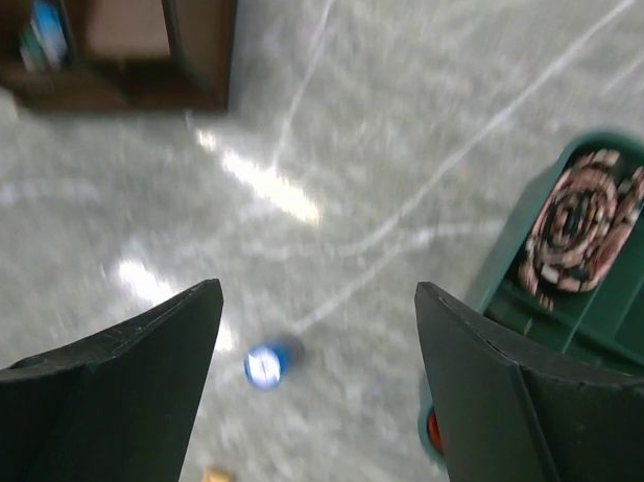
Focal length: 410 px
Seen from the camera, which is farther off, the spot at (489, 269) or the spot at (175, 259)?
spot at (175, 259)
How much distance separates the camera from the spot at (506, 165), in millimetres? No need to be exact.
337
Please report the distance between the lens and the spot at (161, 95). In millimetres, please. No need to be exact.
356
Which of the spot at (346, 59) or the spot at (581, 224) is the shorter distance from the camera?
spot at (581, 224)
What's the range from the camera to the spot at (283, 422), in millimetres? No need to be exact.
342
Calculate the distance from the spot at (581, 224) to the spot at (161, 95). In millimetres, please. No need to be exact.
352
